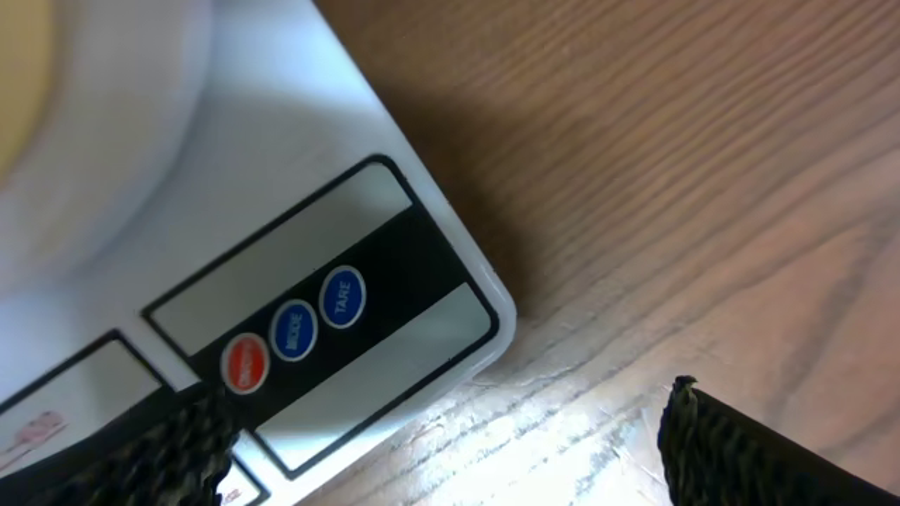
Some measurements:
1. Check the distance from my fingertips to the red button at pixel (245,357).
52 millimeters
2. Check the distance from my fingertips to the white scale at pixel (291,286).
47 millimeters
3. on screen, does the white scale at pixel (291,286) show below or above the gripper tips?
above
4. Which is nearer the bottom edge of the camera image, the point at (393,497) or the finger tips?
the point at (393,497)
